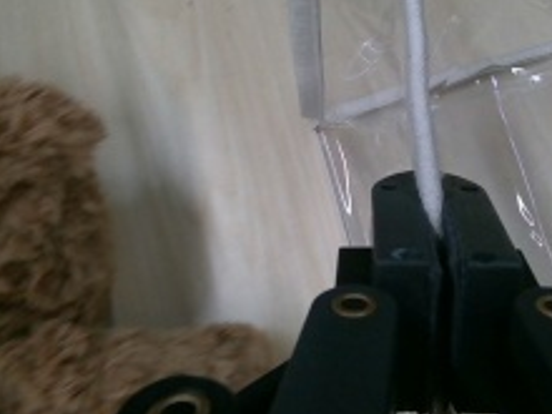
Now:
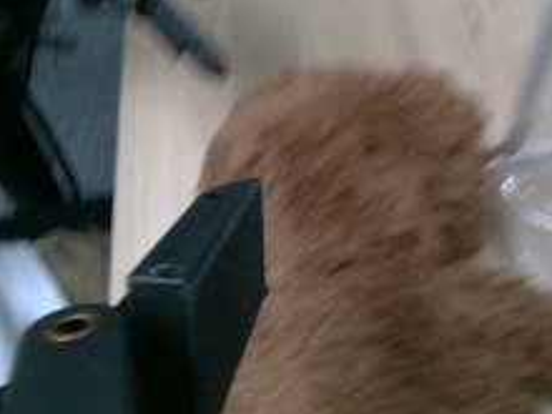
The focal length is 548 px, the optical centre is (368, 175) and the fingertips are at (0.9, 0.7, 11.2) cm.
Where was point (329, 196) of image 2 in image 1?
out of view
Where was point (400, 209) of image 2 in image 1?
out of view
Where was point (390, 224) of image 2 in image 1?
out of view
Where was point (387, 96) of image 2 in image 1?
out of view
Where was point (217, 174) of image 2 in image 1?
out of view
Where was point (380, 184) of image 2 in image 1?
out of view
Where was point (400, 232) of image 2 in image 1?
out of view
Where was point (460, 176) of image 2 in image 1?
[16, 233]
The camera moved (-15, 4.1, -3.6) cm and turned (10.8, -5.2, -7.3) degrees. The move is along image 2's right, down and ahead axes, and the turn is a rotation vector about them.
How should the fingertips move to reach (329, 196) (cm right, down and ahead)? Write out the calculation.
In image 1: out of view, so can't triangulate
Depth ≈ 21.1 cm
Right of the camera = (x - centre x) * depth / focal length = (329 - 368) * 21.1 / 548 = -1.5 cm
Down from the camera = (y - centre y) * depth / focal length = (196 - 175) * 21.1 / 548 = 0.8 cm
From the fingertips = (right, down, depth) - fingertips = (-1.5, 0.8, 21.1) - (0.9, 0.7, 11.2) = (-2.4, 0.1, 9.9) cm
Would the fingertips close on that exact spot? no
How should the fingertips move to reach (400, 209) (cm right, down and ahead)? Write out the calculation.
In image 1: out of view, so can't triangulate
Depth ≈ 21.4 cm
Right of the camera = (x - centre x) * depth / focal length = (400 - 368) * 21.4 / 548 = 1.2 cm
Down from the camera = (y - centre y) * depth / focal length = (209 - 175) * 21.4 / 548 = 1.3 cm
From the fingertips = (right, down, depth) - fingertips = (1.2, 1.3, 21.4) - (0.9, 0.7, 11.2) = (0.3, 0.6, 10.2) cm
Would the fingertips close on that exact spot? no
